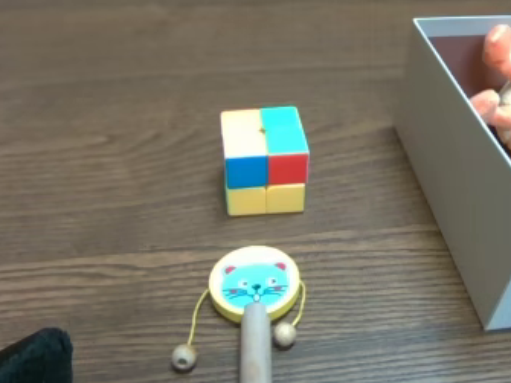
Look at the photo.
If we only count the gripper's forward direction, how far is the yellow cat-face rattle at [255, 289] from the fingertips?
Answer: Around 142 millimeters forward.
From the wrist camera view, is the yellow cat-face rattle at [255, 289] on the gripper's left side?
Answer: yes
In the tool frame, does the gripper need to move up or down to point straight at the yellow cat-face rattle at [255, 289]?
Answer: Go down.
